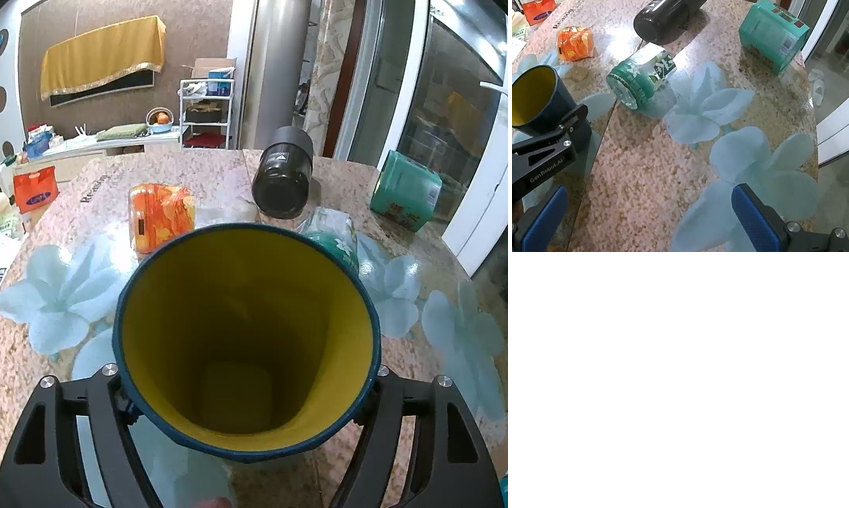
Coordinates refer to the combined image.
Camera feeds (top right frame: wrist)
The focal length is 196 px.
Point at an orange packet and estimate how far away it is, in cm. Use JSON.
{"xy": [574, 44], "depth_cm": 29.3}
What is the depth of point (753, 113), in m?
0.264
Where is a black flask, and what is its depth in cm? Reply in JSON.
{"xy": [670, 6], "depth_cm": 28.4}
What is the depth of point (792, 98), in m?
0.266
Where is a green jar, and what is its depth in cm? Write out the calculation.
Position in the image: (641, 77)
Edge pixels: (624, 60), (658, 89)
Size in pixels = sqrt((658 - 624)^2 + (89 - 60)^2) = 45 px
Actual size ≈ 5.9 cm
Depth = focal length * actual size / size in pixels = 196 * 5.9 / 45 = 25.7 cm
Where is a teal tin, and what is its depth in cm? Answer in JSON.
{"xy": [773, 36], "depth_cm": 22.7}
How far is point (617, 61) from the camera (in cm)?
32.9
